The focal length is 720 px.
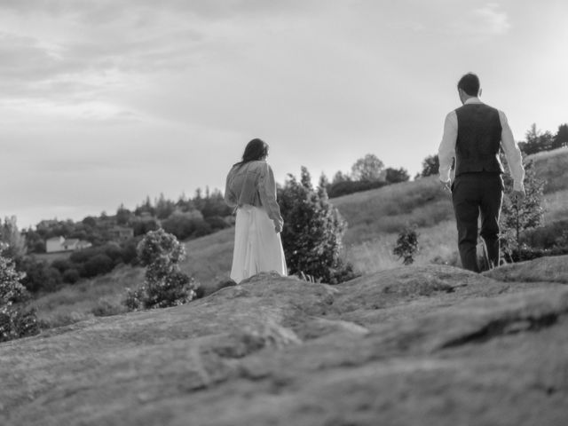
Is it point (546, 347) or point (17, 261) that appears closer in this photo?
point (546, 347)

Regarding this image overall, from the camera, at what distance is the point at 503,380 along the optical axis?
1.87 meters

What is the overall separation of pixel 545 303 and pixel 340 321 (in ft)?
3.17

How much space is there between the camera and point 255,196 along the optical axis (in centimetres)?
991

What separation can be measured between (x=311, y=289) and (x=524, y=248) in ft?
44.6

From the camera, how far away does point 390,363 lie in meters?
2.03

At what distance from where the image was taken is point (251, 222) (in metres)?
10.2

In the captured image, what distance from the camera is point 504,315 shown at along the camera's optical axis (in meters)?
2.25

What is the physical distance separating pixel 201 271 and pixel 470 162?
3237cm

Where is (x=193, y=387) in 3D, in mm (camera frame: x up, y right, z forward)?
(-535, -279, 2221)

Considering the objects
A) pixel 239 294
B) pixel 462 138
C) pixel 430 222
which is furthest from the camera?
pixel 430 222

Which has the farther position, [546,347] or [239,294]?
[239,294]

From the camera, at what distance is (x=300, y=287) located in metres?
4.36

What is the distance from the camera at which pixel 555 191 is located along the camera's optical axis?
1330 inches

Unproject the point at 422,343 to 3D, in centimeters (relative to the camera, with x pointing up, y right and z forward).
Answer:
(-39, 42, 218)

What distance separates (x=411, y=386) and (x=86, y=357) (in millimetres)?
2125

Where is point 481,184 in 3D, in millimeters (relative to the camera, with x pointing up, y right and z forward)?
(318, 2174, 7965)

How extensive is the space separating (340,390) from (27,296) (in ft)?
76.5

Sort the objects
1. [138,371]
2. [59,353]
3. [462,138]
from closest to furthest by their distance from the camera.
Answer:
[138,371], [59,353], [462,138]

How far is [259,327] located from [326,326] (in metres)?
0.27

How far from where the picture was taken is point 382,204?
44.4 metres

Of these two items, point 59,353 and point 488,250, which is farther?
point 488,250

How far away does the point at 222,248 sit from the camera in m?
47.7
